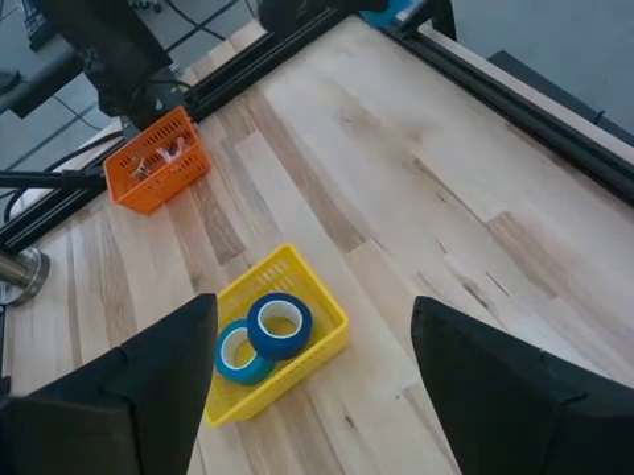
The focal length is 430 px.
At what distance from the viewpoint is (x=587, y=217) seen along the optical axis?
0.396 m

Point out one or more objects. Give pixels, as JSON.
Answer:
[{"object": "yellow basket", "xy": [307, 285]}]

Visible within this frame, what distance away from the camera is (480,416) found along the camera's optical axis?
80 millimetres

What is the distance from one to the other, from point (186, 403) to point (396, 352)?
1.100ft

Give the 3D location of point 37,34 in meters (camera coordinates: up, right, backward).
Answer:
(0.505, -0.694, -0.997)

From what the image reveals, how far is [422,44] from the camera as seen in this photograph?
570 mm

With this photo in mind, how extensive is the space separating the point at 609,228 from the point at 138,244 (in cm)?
54.7

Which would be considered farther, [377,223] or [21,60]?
[21,60]

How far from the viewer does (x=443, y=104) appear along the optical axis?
522 millimetres

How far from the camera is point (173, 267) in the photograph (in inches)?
21.59

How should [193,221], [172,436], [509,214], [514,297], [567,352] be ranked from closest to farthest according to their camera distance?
[172,436] < [567,352] < [514,297] < [509,214] < [193,221]

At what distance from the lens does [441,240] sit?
43.4 cm

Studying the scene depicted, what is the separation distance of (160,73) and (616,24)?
159.2 cm

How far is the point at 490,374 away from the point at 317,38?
70.1 centimetres

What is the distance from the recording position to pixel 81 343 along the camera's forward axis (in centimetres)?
54.0

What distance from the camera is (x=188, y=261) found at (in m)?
0.544

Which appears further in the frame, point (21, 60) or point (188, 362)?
point (21, 60)

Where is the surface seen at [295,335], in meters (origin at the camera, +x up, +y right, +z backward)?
(-0.091, -0.021, -0.394)
